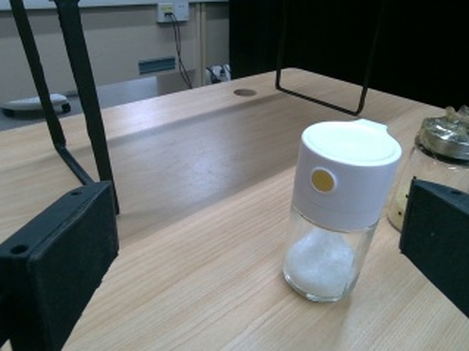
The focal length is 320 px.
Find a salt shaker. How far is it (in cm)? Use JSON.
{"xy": [341, 209], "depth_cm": 23.2}
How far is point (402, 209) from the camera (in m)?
0.373
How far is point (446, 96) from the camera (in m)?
1.082
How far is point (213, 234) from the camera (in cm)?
37.5
